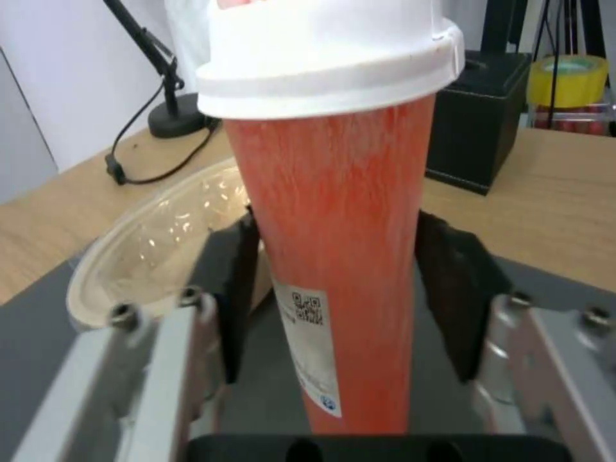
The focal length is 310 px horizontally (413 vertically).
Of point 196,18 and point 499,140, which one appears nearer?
point 499,140

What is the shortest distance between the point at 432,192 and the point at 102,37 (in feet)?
2.81

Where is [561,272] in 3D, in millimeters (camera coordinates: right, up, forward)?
(216, -26, 265)

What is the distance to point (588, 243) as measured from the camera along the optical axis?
11.11 inches

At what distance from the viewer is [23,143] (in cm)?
81.6

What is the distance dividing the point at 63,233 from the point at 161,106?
31.6 cm

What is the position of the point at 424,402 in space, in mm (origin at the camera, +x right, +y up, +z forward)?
(77, -86, 208)

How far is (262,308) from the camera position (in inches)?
11.10

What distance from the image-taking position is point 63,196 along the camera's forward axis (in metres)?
0.49

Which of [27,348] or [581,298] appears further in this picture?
[27,348]

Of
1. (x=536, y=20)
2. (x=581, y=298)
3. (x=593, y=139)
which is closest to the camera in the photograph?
(x=581, y=298)

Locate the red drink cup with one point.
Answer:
[340, 256]

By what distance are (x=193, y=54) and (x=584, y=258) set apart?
34.33 inches

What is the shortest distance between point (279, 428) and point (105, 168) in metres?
0.51

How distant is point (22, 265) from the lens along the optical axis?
0.38 meters

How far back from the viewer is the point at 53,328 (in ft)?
0.99

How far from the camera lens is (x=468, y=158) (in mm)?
354

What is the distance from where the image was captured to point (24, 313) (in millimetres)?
321
